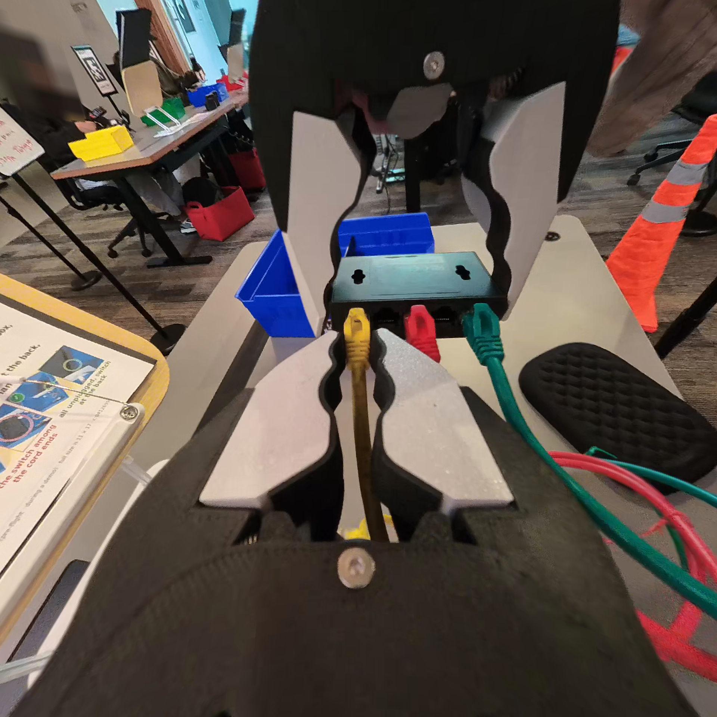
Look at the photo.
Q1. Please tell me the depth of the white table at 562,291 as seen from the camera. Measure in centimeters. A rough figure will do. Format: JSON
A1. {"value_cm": 49}

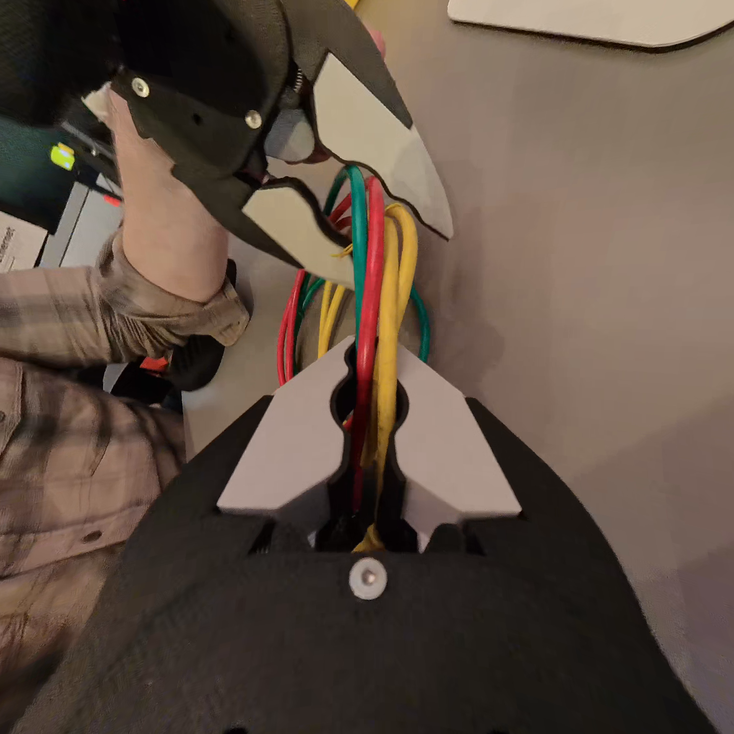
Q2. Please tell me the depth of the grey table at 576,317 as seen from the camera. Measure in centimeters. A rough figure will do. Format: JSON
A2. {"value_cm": 14}

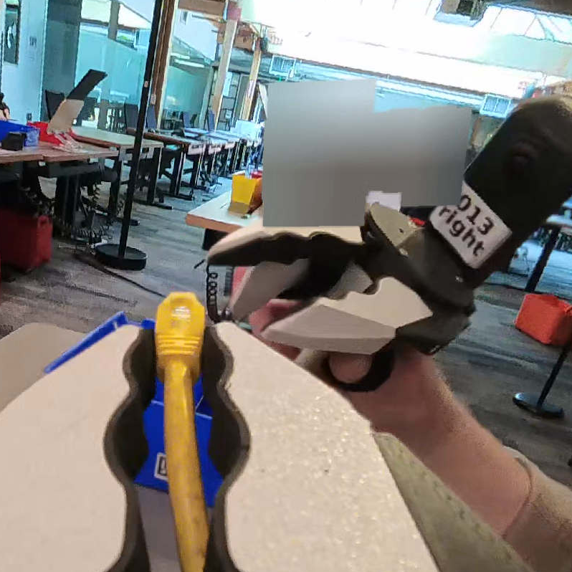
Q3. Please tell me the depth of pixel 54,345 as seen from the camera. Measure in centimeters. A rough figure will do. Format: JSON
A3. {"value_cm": 81}

